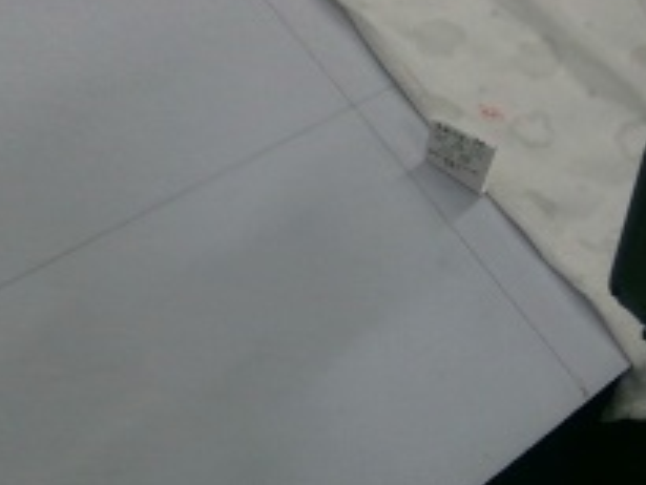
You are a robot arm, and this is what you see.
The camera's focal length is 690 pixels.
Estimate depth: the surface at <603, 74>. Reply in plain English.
The estimated depth of the surface at <603, 74> from the camera is 23.9 centimeters.
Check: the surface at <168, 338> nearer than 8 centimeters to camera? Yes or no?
No.
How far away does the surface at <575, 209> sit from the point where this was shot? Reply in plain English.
The camera sees the surface at <575, 209> at a depth of 21.5 centimeters.
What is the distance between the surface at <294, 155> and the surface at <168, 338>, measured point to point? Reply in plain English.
The straight-line distance between the surface at <294, 155> and the surface at <168, 338> is 6.7 centimeters.
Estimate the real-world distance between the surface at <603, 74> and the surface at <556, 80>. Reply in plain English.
Measured in 3D, the distance from the surface at <603, 74> to the surface at <556, 80> is 1.6 centimeters.
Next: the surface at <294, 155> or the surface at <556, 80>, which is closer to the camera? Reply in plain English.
Looking at the surface at <294, 155> and the surface at <556, 80>, the camera sits closer to the surface at <294, 155>.
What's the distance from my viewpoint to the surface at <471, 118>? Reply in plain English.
The surface at <471, 118> appears at a camera distance of 22.1 centimeters.
